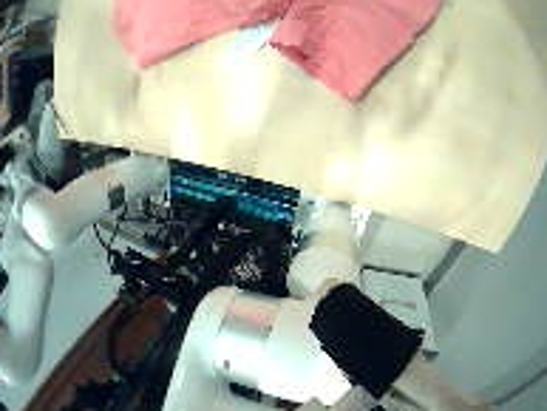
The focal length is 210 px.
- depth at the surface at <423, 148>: 27.3cm
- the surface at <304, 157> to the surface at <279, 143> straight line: 4.7cm
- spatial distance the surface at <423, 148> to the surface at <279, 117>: 22.5cm
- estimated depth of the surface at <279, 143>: 34.1cm
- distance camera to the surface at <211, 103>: 34.3cm
